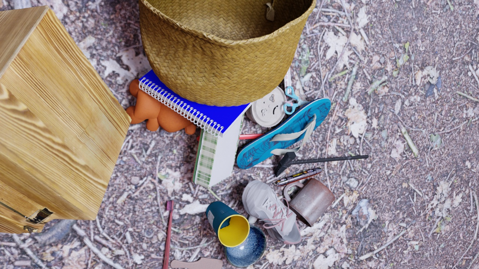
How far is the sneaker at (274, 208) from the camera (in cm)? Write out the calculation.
Edges: (245, 186), (300, 241)
Actual span parallel to the image plane ≈ 19.5 cm
Span in pixels = sqrt((300 - 245)^2 + (241 - 186)^2) = 78 px
Focal length ≈ 340 px
Distance = focal length * actual span / span in pixels = 340 * 19.5 / 78 = 85.0 cm
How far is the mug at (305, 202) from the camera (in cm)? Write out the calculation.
Edges: (287, 184), (322, 214)
Actual span parallel to the image plane ≈ 12.6 cm
Span in pixels = sqrt((322 - 287)^2 + (214 - 184)^2) = 46 px
Distance = focal length * actual span / span in pixels = 340 * 12.6 / 46 = 93.1 cm
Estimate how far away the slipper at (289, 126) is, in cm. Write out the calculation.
Edges: (237, 166), (330, 103)
Actual span parallel to the image plane ≈ 28.7 cm
Span in pixels = sqrt((330 - 237)^2 + (166 - 103)^2) = 112 px
Distance = focal length * actual span / span in pixels = 340 * 28.7 / 112 = 87.1 cm
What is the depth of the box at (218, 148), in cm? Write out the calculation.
Edges: (243, 114), (195, 183)
Actual span parallel to the image plane ≈ 19.3 cm
Span in pixels = sqrt((243 - 195)^2 + (183 - 114)^2) = 84 px
Distance = focal length * actual span / span in pixels = 340 * 19.3 / 84 = 78.1 cm
